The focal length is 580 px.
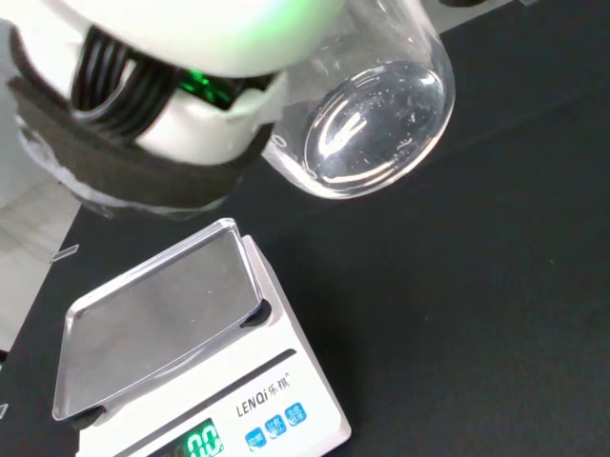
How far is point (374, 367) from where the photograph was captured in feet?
1.488

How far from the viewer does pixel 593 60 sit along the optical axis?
0.642m

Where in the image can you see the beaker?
(376, 118)

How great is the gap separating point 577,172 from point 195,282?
1.162 feet

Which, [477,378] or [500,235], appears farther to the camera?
[500,235]

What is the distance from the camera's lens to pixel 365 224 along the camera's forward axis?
59.5 centimetres

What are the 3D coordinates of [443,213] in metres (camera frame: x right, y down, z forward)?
(0.130, -0.015, 0.556)

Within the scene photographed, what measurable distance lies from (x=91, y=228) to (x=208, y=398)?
535 mm

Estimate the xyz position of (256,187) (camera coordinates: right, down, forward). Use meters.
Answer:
(-0.066, -0.055, 0.756)

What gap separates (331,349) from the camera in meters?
0.485

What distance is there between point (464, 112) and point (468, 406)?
15.16 inches

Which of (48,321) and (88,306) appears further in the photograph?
(48,321)

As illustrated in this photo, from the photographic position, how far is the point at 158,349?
476mm

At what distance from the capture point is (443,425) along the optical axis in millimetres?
392

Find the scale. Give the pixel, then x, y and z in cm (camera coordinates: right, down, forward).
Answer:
(180, 367), at (-10.0, 10.9, 45.8)

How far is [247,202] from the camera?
2.415ft

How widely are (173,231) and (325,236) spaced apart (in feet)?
0.821

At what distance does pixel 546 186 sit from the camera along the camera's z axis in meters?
0.523

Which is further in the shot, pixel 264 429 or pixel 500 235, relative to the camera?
pixel 500 235
